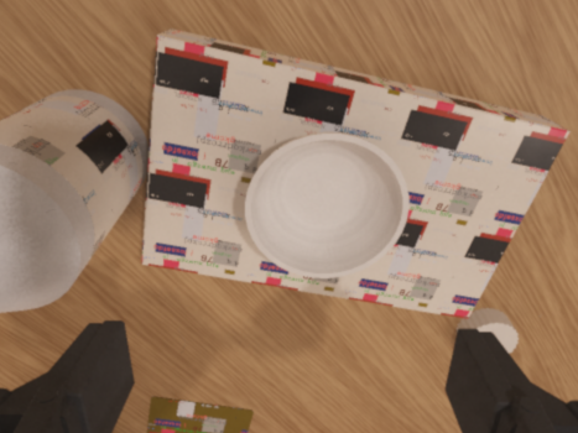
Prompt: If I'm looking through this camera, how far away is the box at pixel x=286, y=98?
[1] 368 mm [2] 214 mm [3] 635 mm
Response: 2

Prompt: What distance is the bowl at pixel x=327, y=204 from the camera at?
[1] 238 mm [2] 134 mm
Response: 1

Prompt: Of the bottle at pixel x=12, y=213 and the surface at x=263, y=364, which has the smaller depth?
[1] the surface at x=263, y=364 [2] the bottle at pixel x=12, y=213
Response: 2

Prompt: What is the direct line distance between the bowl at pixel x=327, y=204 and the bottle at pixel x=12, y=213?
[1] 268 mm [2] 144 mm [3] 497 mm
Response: 2

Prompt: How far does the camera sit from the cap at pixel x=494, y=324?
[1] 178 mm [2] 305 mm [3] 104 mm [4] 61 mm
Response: 2

